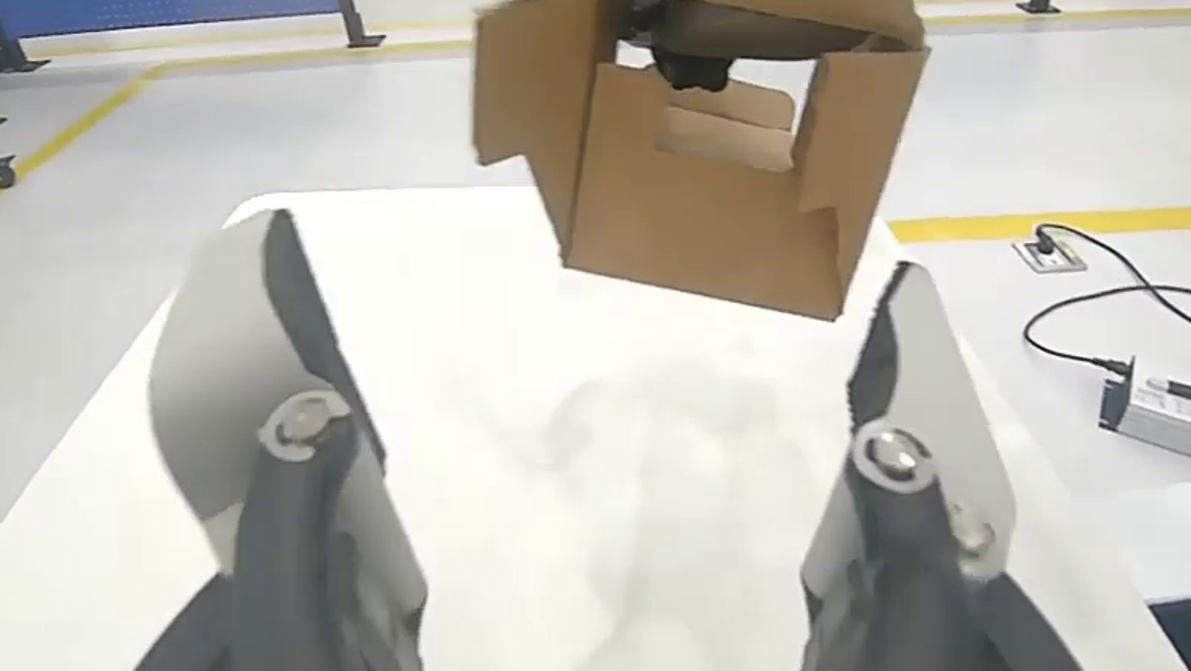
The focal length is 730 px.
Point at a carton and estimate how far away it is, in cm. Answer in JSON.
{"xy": [715, 168], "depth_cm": 19.4}
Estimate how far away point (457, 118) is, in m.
2.378
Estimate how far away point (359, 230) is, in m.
0.647
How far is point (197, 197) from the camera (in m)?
2.006
